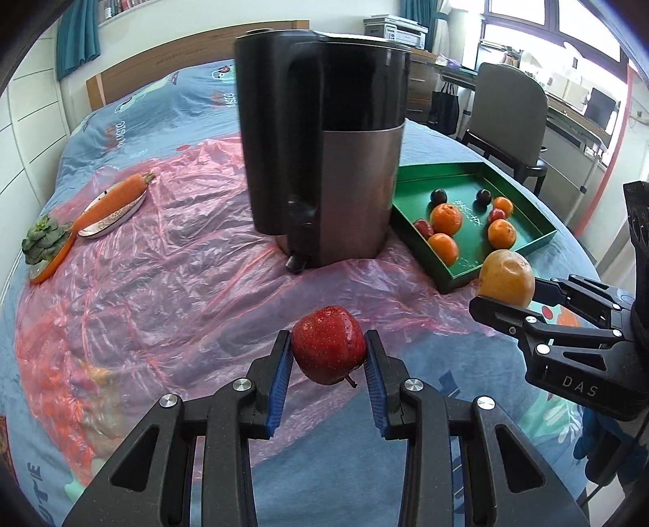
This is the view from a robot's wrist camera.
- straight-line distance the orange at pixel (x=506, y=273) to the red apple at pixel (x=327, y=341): 120 mm
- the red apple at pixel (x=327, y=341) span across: 32 mm
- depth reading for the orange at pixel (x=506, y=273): 127 mm
